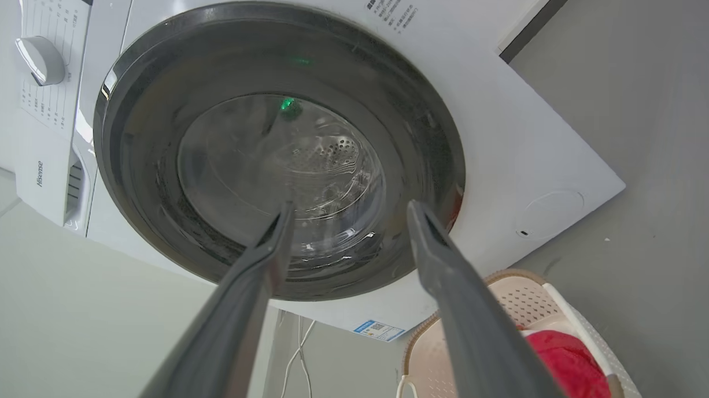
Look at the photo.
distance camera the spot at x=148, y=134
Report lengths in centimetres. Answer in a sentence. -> The distance between the lens and the spot at x=148, y=134 is 34.1 cm.
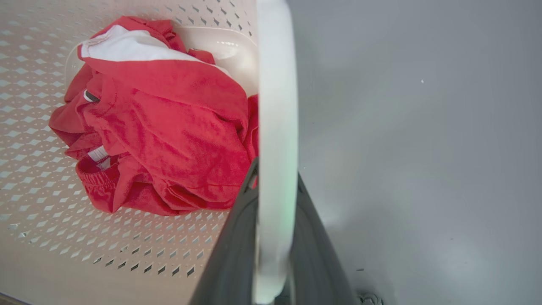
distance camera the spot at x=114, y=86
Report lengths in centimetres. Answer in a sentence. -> The distance between the lens and the spot at x=114, y=86 is 20.8 cm.
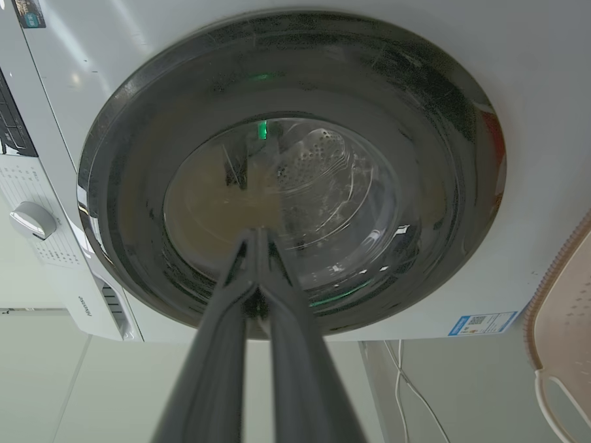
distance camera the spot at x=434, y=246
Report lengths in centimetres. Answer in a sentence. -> The distance between the lens and the spot at x=434, y=246 is 45.1 cm.
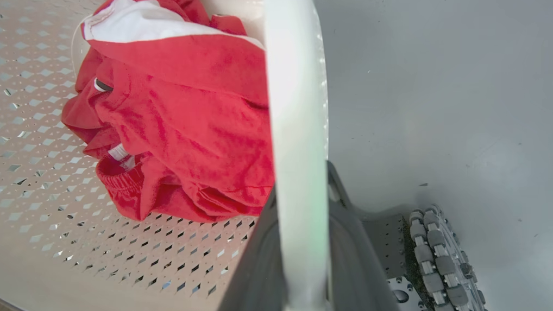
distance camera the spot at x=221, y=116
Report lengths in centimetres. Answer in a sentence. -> The distance between the lens and the spot at x=221, y=116 is 20.5 cm.
